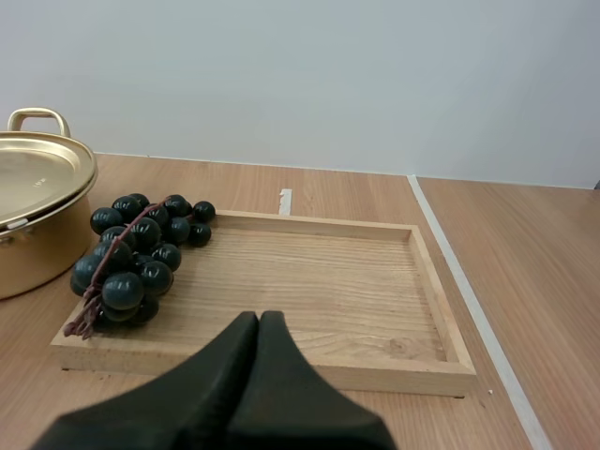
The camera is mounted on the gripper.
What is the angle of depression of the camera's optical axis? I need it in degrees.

approximately 35°

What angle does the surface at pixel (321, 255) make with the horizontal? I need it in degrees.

approximately 1°

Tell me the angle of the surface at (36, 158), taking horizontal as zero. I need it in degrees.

approximately 7°

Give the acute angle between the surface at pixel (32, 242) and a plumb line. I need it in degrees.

approximately 18°

